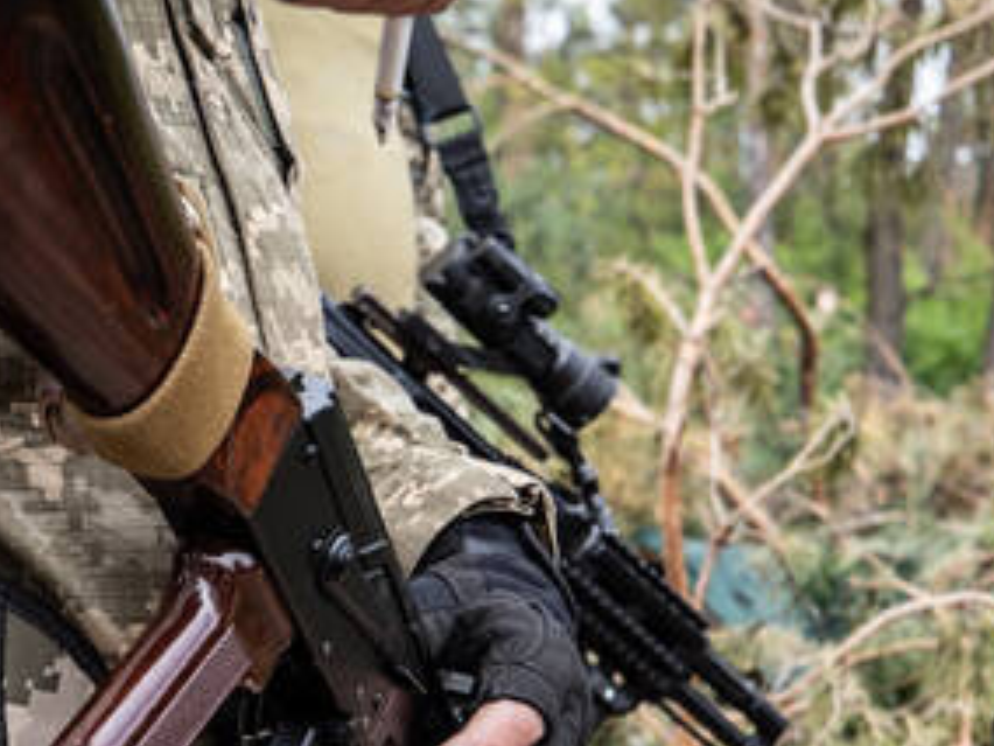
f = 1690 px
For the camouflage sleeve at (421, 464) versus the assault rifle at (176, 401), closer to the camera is the assault rifle.
